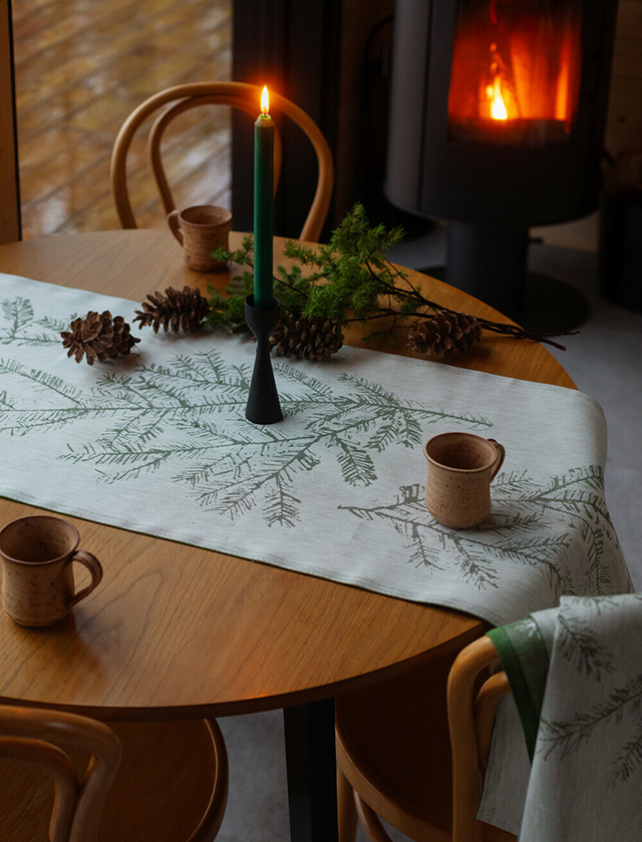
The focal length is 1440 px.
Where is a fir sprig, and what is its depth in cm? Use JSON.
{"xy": [339, 282], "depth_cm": 174.4}
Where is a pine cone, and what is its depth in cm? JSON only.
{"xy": [98, 337], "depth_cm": 169.0}
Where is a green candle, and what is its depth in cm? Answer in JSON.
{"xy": [262, 205], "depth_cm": 145.9}
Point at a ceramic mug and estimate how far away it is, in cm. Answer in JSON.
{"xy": [460, 477], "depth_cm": 138.9}
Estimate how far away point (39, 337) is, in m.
1.745
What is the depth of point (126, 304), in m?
1.834
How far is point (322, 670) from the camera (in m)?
1.285
